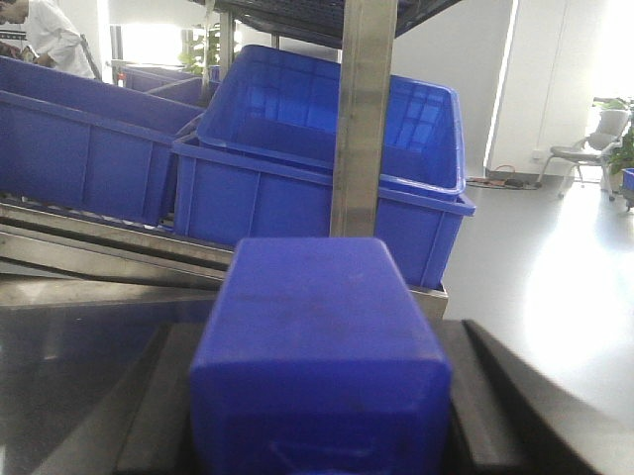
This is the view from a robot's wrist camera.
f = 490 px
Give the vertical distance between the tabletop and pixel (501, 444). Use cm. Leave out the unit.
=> 27.7
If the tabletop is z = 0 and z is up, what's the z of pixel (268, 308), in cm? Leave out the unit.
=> 28.7
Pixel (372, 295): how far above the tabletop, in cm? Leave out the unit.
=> 29.0
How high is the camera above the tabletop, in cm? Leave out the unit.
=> 32.7
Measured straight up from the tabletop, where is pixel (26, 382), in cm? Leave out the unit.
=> 0.0
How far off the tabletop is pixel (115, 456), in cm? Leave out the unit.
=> 27.4
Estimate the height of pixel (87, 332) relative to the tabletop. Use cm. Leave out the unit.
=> 0.0
